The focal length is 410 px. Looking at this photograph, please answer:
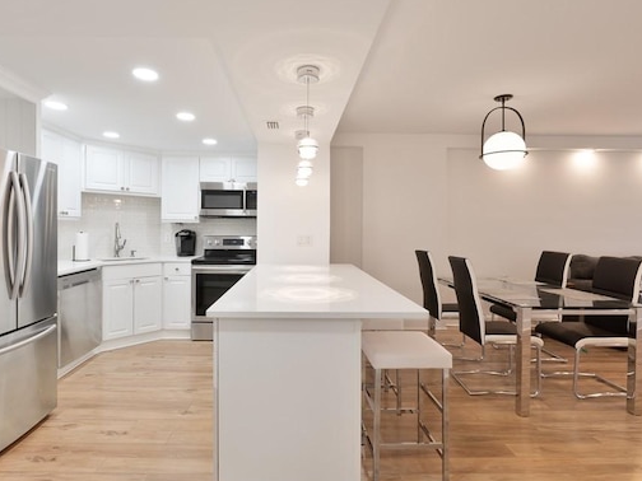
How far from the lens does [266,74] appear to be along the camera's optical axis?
87.6 inches

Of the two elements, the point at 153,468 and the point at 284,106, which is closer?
the point at 153,468

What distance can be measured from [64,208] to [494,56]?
12.8ft

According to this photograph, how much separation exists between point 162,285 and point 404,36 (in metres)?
3.63

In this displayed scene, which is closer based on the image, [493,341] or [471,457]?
[471,457]

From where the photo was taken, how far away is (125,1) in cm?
149

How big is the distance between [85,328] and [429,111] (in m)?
3.78

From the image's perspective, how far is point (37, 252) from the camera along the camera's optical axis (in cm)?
234

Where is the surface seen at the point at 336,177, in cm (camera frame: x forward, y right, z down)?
(502, 19, -77)

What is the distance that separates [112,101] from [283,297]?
90.1 inches

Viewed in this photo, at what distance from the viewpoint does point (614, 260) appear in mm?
3528

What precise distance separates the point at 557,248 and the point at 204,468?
16.0ft

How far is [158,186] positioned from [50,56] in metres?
2.77

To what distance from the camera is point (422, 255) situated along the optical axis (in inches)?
146

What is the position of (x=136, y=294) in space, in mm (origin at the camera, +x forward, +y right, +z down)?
(4333, -1979, 579)

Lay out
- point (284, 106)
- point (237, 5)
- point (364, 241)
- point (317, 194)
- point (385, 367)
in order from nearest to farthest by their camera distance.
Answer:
point (237, 5), point (385, 367), point (284, 106), point (317, 194), point (364, 241)

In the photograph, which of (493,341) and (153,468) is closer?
(153,468)

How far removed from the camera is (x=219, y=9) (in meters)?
1.56

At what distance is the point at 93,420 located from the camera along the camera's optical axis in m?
2.55

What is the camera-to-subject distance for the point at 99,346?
3.99 metres

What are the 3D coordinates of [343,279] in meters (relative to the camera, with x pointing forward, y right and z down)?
(2.77, 0.14, 0.26)

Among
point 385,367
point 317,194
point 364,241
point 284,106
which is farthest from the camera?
point 364,241

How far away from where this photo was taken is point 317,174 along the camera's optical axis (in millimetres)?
4140
